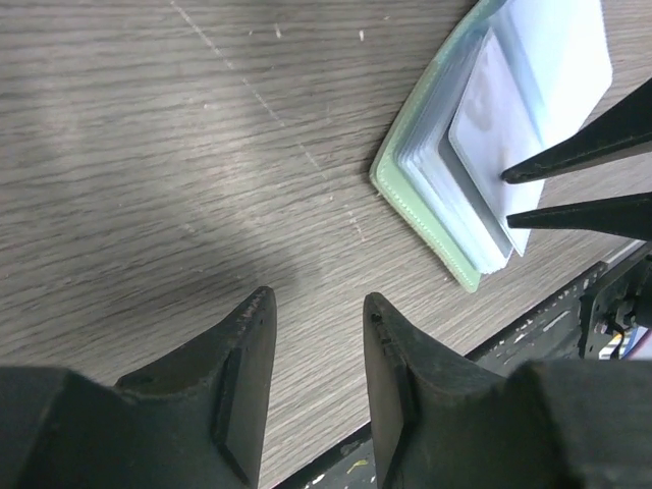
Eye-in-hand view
Prompt: camera to the holder located at (413, 195) distance pls
A) 27 cm
B) 18 cm
Response: B

Prompt: Please tell me whether point (238, 453) or the card located at (490, 114) is farther from the camera.
A) the card located at (490, 114)
B) point (238, 453)
Response: A

Prompt: Estimate the distance between the camera and point (520, 20).
A) 6 cm
B) 10 cm
C) 19 cm
Response: C

Prompt: Looking at this photo, what's the depth of point (384, 21)?
A) 8 cm
B) 16 cm
Response: B

Prompt: How far is point (520, 43) from me, looking through this camera?
A) 12 cm
B) 19 cm
Response: B

